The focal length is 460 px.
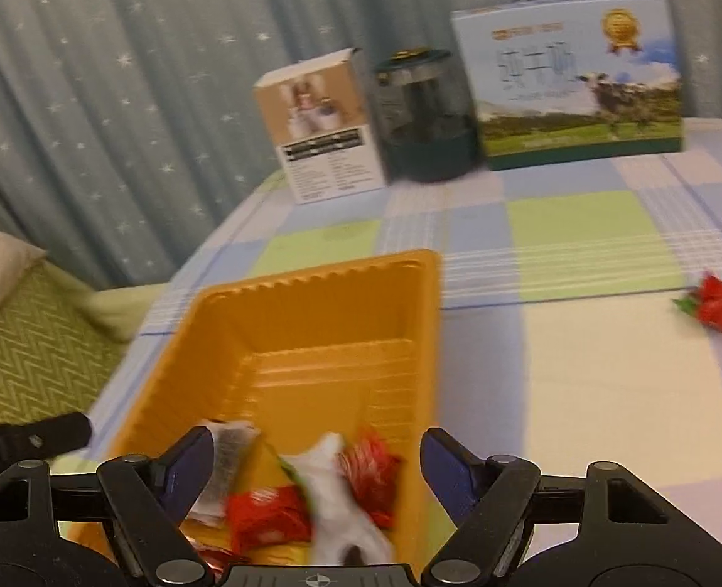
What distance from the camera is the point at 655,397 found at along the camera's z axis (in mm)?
262

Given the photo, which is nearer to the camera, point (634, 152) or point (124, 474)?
point (124, 474)

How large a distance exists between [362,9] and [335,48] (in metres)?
0.09

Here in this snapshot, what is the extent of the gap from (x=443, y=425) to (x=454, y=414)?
11 mm

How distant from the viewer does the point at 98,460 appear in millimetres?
364

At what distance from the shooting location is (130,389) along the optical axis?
1.434 ft

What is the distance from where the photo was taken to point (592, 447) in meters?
0.25

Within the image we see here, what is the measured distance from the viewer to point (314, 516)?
24.1cm

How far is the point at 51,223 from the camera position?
1.12 meters

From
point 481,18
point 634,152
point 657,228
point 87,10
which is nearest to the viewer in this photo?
point 657,228

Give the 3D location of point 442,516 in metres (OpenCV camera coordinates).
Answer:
(0.049, 0.128, 0.249)

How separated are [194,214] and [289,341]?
0.72 metres

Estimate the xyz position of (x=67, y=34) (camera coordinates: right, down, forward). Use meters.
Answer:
(-0.644, -0.608, 0.796)

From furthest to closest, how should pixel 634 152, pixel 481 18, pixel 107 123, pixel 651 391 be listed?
pixel 107 123 > pixel 634 152 > pixel 481 18 > pixel 651 391

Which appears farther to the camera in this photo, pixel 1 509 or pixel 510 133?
pixel 510 133

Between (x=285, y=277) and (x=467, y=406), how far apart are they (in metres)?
0.18

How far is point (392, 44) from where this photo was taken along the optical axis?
75.5 centimetres

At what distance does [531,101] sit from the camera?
515mm

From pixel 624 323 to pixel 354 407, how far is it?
0.22m

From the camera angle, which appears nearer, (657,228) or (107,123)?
(657,228)

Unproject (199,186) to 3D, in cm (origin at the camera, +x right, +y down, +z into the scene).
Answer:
(-34.8, -24.0, 97.2)

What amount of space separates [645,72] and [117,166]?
1.10m

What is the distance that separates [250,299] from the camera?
1.301 ft
